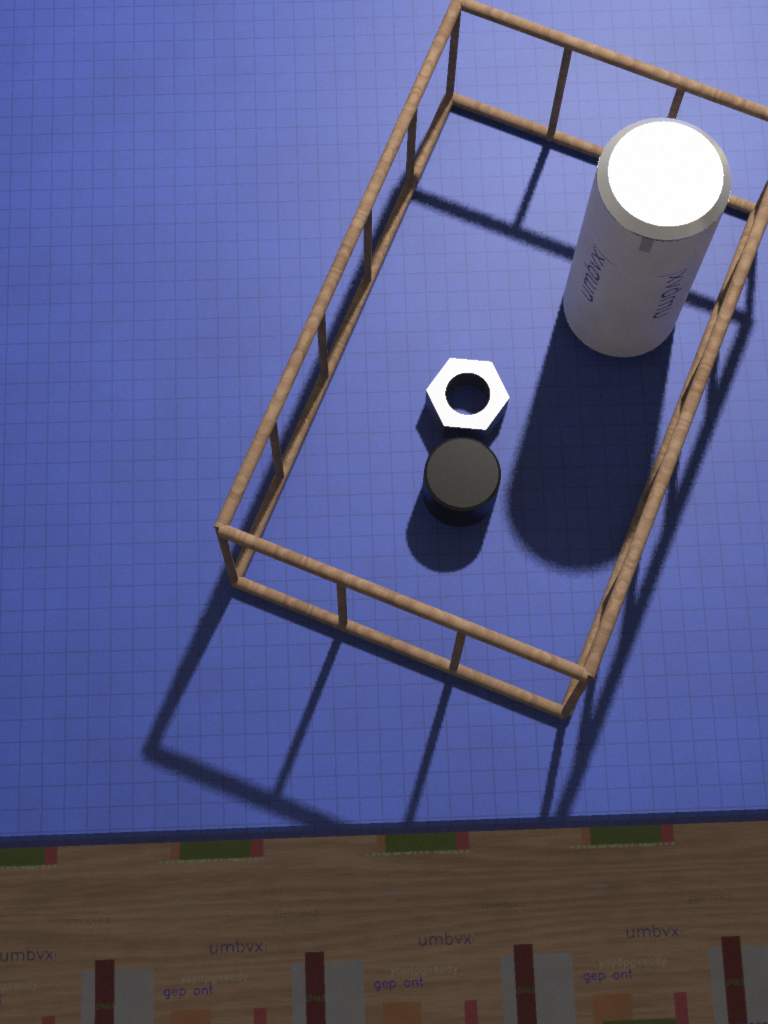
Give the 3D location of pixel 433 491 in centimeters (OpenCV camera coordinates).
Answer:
(2.1, -0.9, 78.2)

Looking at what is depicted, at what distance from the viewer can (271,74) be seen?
870 millimetres

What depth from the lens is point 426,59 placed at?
0.774m

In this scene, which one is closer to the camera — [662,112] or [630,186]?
[630,186]

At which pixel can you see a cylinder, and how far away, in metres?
(461, 481), 0.784 metres

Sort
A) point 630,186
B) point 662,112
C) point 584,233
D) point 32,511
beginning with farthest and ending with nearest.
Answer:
point 662,112 > point 32,511 > point 584,233 > point 630,186

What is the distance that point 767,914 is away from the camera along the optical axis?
1684mm

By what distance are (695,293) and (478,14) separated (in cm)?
16.4

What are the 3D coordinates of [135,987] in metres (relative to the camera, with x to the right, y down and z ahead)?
(-0.227, 0.435, 1.660)

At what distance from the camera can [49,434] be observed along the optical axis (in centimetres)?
81.8

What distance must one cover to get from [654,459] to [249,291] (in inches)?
7.91

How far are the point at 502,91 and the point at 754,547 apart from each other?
0.820 feet

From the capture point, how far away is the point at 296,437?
811 mm

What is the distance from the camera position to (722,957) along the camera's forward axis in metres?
1.673

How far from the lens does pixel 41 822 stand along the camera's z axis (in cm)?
76.9

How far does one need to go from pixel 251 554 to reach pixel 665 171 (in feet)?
0.797

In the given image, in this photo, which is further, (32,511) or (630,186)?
(32,511)

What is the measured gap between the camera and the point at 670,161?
2.331ft
